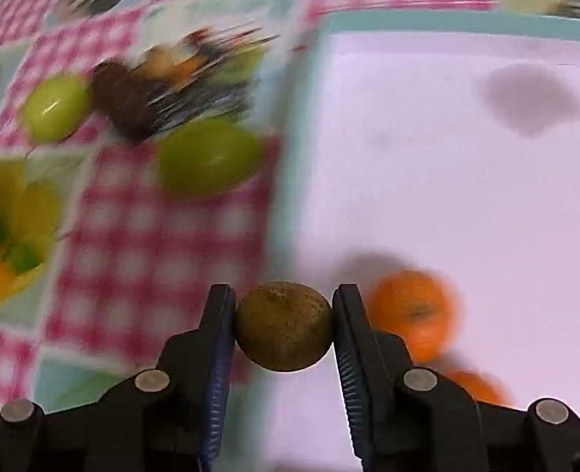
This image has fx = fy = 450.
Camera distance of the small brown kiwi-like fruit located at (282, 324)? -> 10.7 cm
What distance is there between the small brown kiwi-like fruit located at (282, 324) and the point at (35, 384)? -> 17.2 cm
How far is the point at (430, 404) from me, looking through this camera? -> 7.3 cm
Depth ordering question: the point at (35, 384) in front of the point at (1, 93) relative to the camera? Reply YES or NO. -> YES
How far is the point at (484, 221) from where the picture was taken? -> 18.4 cm
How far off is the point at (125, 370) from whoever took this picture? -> 19.5 cm
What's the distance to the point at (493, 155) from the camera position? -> 19.5 cm
